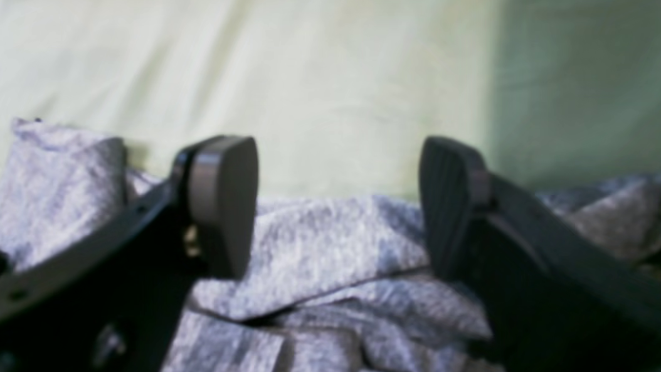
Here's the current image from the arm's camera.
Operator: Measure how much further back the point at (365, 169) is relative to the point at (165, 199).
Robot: 12 centimetres
